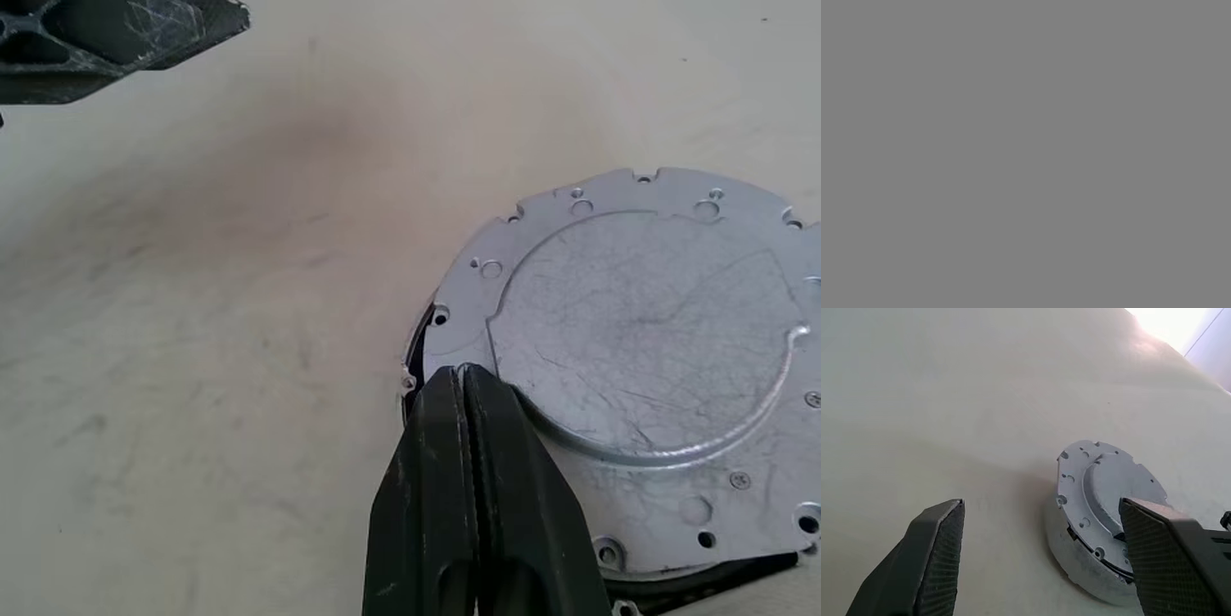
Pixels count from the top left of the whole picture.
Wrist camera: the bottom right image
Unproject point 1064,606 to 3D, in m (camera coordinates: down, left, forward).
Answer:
(0.077, -0.021, 0.174)

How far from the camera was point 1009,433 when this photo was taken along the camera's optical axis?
260 millimetres

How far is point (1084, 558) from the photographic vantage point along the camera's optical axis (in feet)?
0.564

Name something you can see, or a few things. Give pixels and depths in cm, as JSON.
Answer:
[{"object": "motor housing", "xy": [1073, 558], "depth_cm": 17.9}]

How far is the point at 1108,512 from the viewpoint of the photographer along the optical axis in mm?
175

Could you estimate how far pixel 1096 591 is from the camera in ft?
0.587

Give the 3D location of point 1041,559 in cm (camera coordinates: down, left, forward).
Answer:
(5.6, -0.9, 18.9)

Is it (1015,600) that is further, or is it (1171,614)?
(1015,600)

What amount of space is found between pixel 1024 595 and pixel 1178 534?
0.376 ft

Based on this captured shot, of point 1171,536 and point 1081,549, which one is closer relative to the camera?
point 1171,536

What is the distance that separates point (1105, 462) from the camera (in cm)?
20.6

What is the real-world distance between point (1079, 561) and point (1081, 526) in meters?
0.020

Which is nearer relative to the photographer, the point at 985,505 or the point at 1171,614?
the point at 1171,614

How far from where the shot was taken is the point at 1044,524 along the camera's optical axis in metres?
0.210

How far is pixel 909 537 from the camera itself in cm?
7.1

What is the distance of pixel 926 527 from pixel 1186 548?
0.182ft

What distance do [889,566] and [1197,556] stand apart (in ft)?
0.201

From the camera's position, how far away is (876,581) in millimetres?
62
